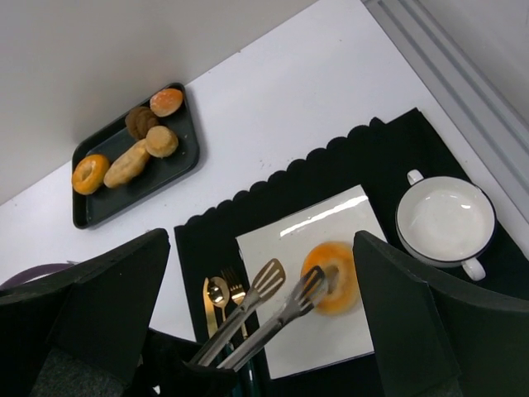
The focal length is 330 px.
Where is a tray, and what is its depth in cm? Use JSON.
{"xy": [111, 141], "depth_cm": 77.3}
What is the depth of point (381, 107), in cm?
51.7
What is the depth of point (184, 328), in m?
0.526
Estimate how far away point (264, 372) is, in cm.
44.9
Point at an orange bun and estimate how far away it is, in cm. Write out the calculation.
Location: (166, 102)
Opposite edges: (152, 110), (182, 92)
Apparent span = √((182 - 152)² + (110 - 92)²) = 35 px
Real span ≈ 7.5 cm
Depth = focal length · real span / apparent span = 330 · 7.5 / 35 = 70.7 cm
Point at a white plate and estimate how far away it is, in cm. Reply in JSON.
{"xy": [316, 341], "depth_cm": 42.8}
